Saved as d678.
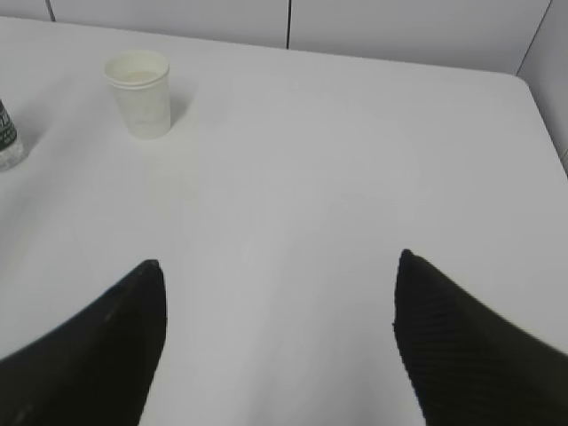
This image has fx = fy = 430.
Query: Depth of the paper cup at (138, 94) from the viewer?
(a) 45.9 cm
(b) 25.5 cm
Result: (a) 45.9 cm
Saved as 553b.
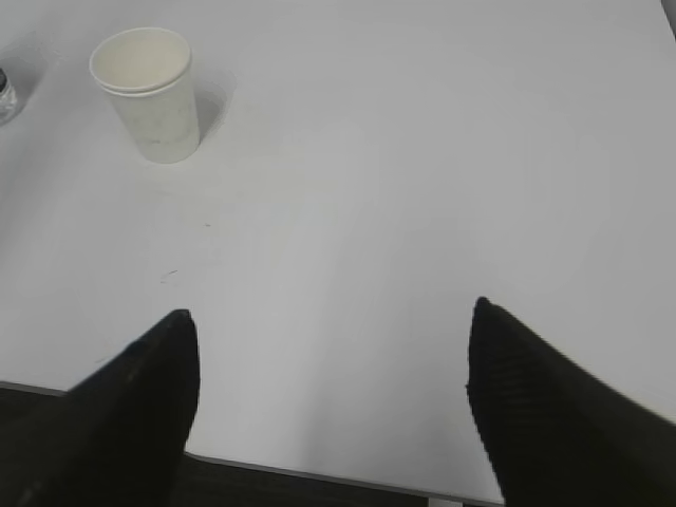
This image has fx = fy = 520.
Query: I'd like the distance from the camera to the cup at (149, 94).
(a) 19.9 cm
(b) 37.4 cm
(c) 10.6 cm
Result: (b) 37.4 cm
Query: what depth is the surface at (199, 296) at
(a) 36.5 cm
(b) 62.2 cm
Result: (a) 36.5 cm
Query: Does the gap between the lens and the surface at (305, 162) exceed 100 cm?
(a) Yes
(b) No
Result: (b) No
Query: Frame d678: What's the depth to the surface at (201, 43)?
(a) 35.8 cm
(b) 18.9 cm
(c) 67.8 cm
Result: (c) 67.8 cm
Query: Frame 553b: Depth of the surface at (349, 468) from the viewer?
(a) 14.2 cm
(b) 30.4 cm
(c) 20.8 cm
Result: (b) 30.4 cm
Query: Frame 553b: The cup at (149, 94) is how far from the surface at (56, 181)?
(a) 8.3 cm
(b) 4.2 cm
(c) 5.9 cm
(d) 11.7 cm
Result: (d) 11.7 cm
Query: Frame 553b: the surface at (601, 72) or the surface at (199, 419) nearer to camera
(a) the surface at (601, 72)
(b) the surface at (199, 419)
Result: (b) the surface at (199, 419)
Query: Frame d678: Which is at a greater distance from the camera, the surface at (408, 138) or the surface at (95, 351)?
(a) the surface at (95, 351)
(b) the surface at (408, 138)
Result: (b) the surface at (408, 138)
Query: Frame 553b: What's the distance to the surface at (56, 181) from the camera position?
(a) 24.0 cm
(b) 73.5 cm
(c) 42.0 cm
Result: (c) 42.0 cm
